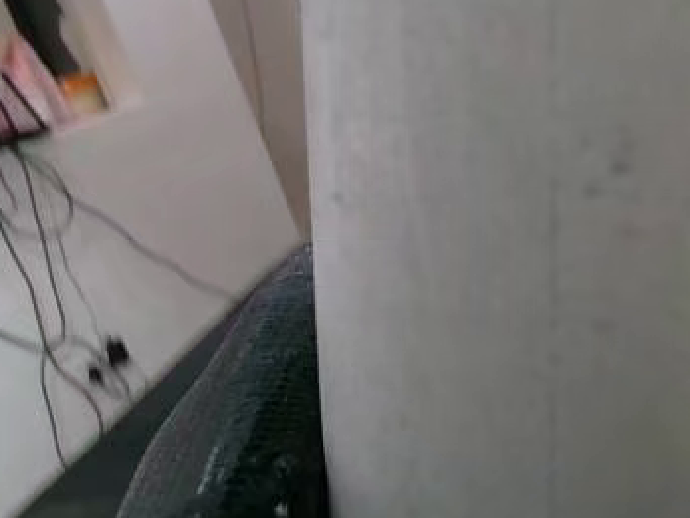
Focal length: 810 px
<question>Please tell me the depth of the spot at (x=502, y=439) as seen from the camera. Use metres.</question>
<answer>I'd say 0.056 metres.</answer>
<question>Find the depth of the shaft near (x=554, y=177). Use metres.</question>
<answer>That's 0.052 metres.</answer>
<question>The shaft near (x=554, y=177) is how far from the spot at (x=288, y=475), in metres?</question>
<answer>About 0.030 metres, straight-line.</answer>
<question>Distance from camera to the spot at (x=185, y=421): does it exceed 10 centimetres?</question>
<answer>no</answer>
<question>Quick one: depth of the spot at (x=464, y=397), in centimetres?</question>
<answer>About 5.7 centimetres.</answer>
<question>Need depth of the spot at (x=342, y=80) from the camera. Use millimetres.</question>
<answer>Maybe 58 millimetres.</answer>
